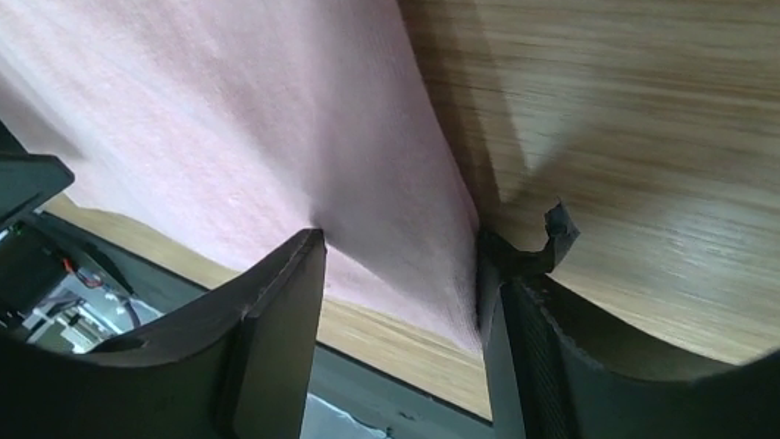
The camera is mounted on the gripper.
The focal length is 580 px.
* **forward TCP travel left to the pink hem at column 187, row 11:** 1.9 cm
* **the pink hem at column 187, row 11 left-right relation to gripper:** Left
